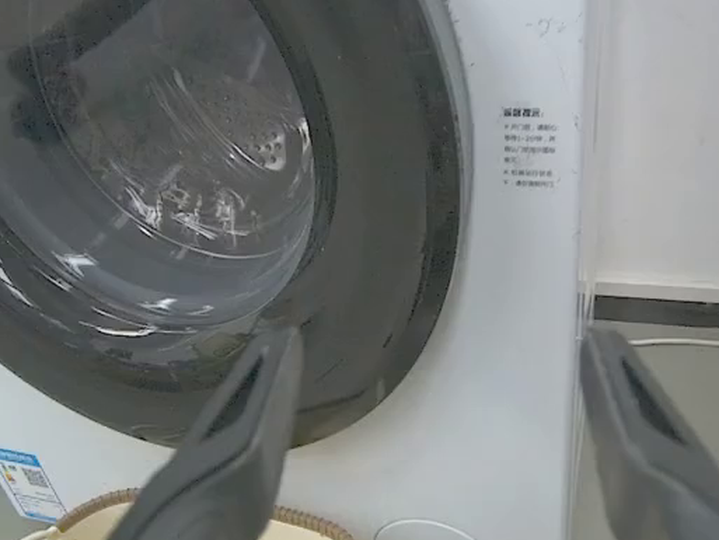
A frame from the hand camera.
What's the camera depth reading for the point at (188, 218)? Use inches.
21.7 inches
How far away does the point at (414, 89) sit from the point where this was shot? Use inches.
13.4 inches
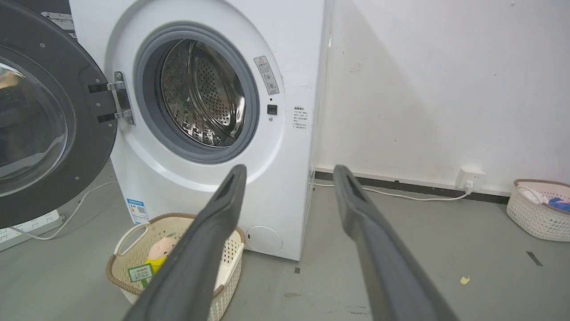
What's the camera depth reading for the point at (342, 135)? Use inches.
39.9 inches
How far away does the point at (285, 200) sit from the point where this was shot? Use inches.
22.5 inches
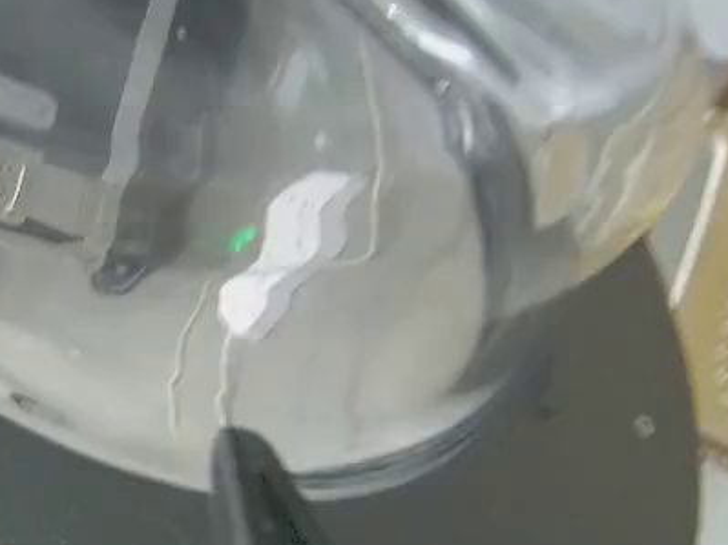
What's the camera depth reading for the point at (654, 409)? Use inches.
12.5 inches
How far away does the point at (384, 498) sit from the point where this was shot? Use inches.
9.2 inches
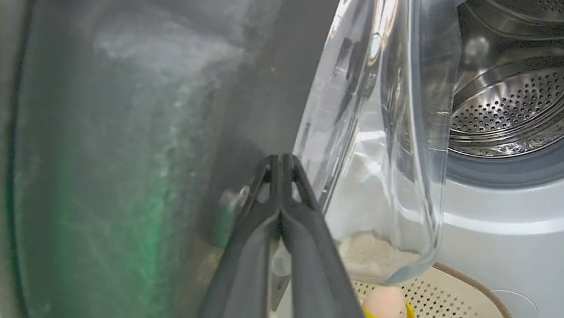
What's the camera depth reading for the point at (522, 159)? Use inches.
18.5 inches
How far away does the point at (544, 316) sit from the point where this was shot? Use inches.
21.3 inches
